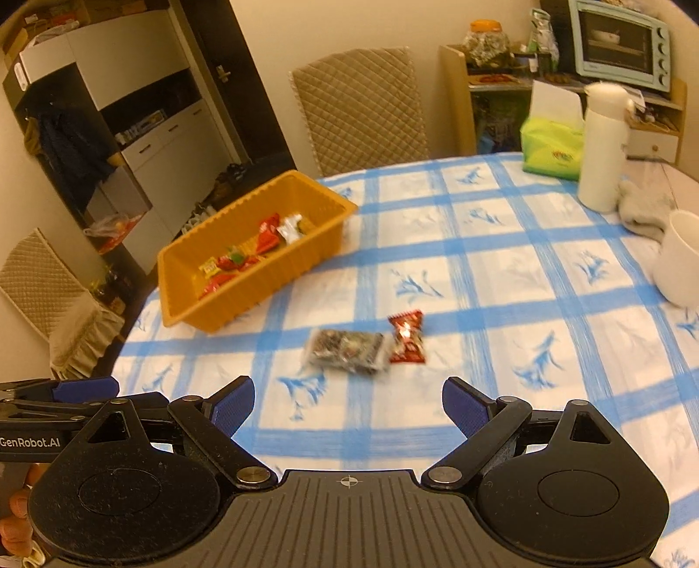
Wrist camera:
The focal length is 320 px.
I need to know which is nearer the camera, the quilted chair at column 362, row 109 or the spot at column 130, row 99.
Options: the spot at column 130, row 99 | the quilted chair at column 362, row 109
the quilted chair at column 362, row 109
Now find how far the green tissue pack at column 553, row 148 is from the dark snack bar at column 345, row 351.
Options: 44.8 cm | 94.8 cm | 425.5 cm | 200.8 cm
44.8 cm
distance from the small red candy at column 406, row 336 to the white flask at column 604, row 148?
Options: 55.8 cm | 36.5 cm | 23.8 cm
36.5 cm
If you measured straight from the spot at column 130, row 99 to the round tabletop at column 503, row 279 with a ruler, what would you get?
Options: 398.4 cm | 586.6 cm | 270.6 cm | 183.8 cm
270.6 cm
